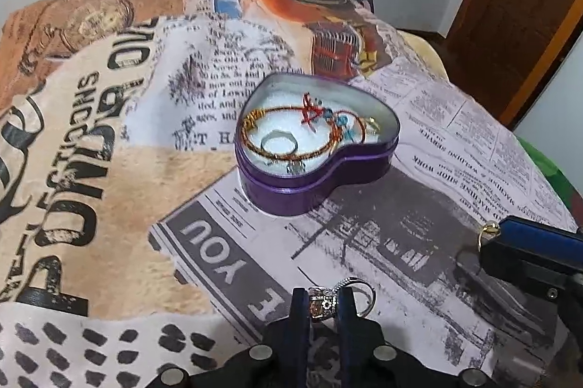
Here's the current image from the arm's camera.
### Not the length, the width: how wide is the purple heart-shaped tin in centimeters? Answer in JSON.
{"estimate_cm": 9.4}

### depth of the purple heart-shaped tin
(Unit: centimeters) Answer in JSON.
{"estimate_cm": 14.2}

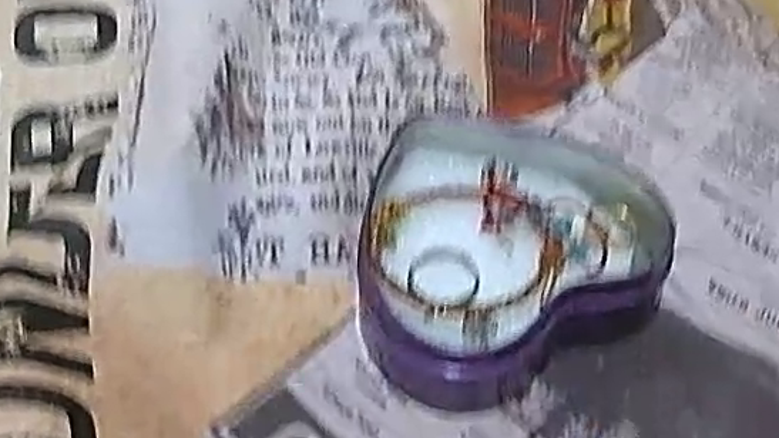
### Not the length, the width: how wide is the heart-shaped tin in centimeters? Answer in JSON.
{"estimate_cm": 9.1}

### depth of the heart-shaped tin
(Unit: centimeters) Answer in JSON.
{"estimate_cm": 26.4}

